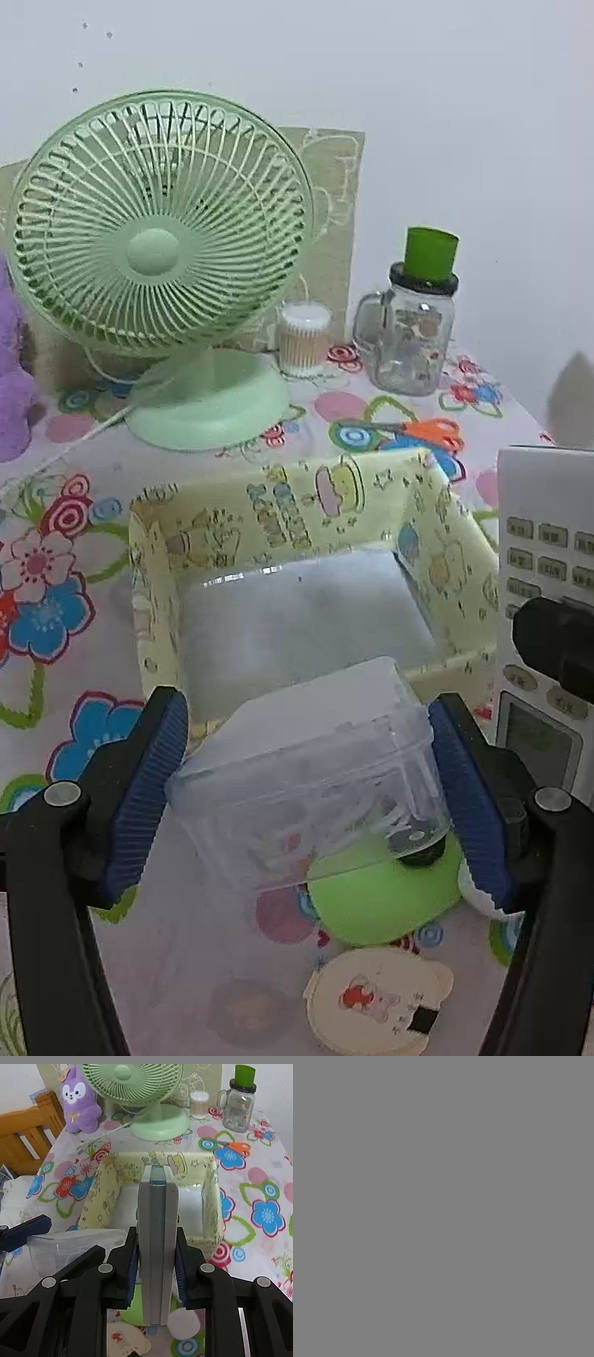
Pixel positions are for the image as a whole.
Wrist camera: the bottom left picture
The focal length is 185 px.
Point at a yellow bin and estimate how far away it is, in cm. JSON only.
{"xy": [210, 1209], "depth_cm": 25.9}
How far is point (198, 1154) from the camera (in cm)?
30.1
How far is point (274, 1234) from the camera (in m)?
0.292
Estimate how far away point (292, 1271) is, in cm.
24.1
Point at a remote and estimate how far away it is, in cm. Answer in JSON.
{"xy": [156, 1239], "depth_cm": 9.3}
